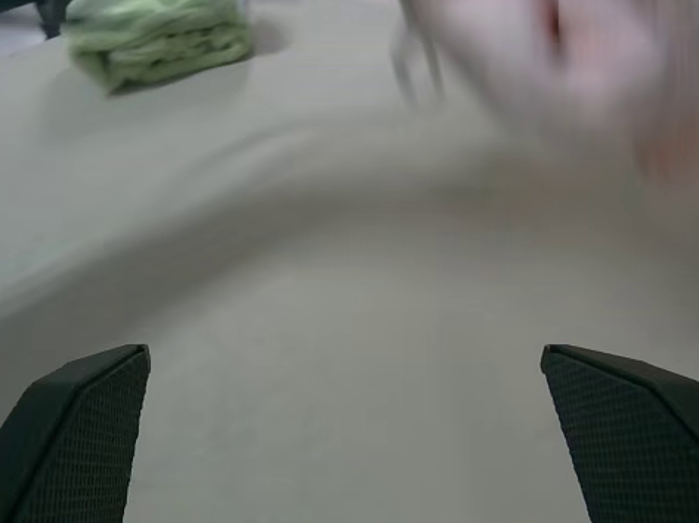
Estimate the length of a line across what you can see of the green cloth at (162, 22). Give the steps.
True span: about 14.5 cm
Opposite edges: (70, 48), (236, 2)
Apparent span = sqrt((236 - 70)^2 + (48 - 2)^2) = 172 px
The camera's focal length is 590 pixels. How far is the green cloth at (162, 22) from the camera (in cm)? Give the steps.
Distance = focal length * true span / apparent span = 590 * 14.5 / 172 = 49.7 cm
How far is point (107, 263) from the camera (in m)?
0.289
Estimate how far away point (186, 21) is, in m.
0.482
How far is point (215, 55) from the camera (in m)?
0.468
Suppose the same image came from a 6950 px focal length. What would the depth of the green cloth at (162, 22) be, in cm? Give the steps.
Distance = focal length * true span / apparent span = 6950 * 14.5 / 172 = 585.9 cm
